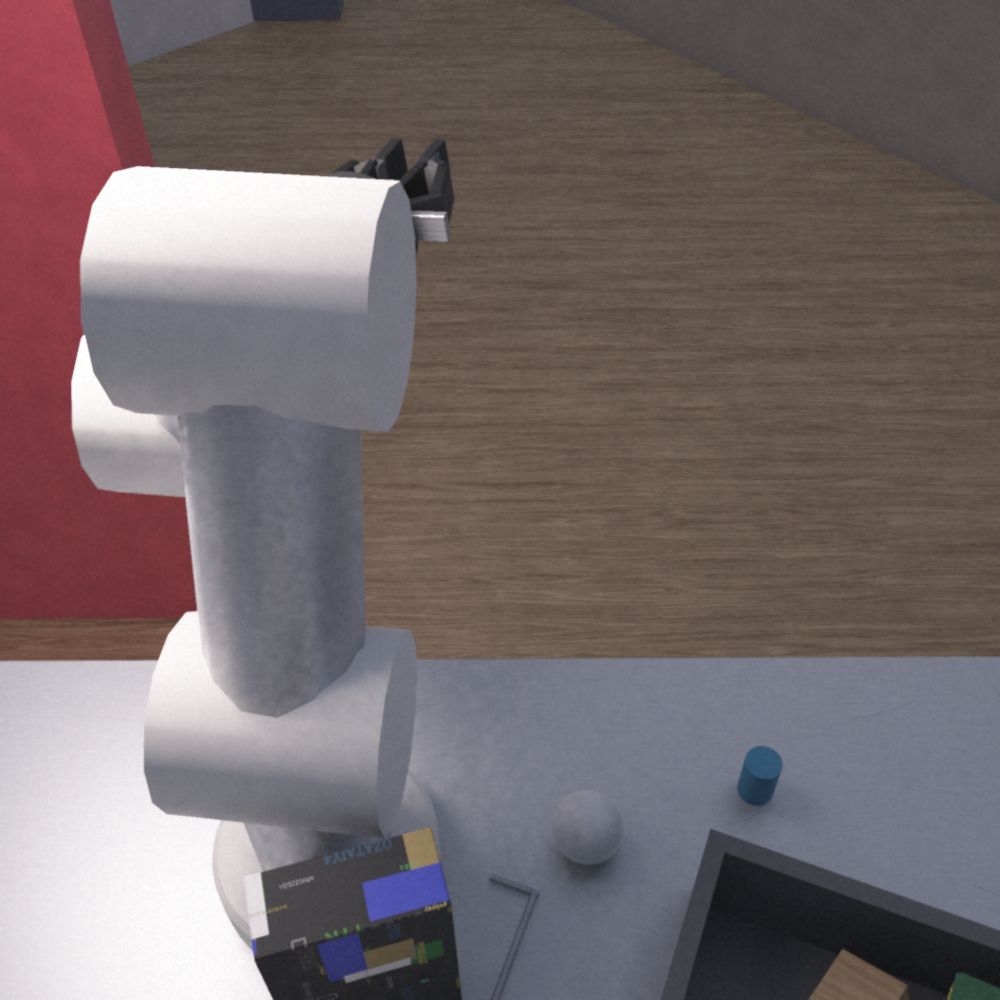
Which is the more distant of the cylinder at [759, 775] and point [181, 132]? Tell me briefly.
The more distant is point [181, 132].
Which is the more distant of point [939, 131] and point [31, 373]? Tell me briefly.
The more distant is point [939, 131].
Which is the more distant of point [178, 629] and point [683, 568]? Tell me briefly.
The more distant is point [683, 568].
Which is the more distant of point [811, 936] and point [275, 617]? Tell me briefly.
The more distant is point [811, 936].
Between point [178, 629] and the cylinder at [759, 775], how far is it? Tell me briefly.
I get 35.8 cm.
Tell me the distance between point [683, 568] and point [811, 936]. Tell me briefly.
Best guess: 130.5 cm.
